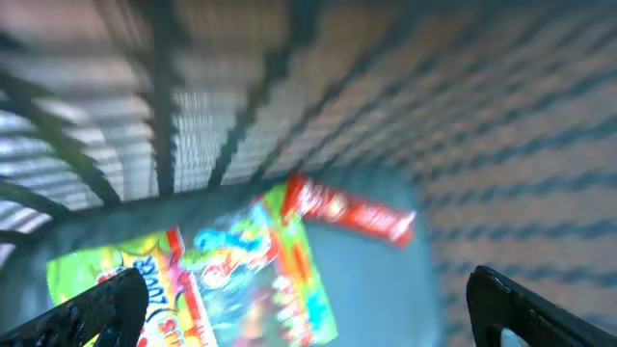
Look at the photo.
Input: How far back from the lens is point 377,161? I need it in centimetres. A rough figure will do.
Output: 35
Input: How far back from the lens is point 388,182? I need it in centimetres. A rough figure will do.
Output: 36
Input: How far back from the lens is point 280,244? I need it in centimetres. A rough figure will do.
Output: 27
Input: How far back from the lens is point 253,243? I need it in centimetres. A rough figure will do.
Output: 26
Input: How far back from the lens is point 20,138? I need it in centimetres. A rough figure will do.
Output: 11
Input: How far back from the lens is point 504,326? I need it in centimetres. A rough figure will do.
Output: 8
